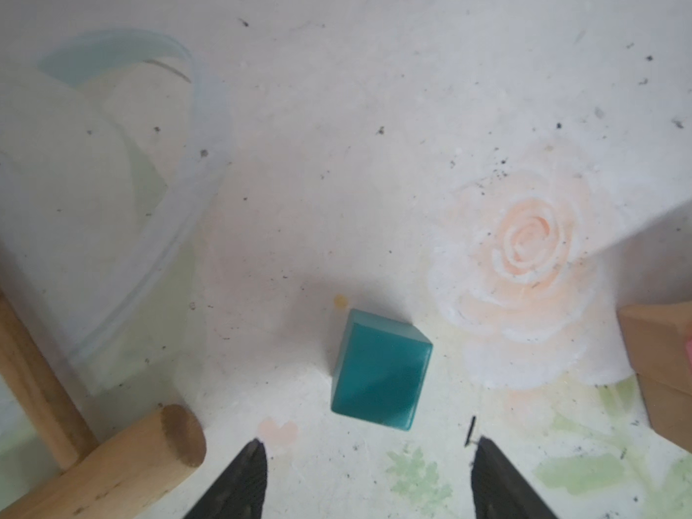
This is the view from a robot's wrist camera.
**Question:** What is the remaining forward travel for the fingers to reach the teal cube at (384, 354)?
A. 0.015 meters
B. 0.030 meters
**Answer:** B

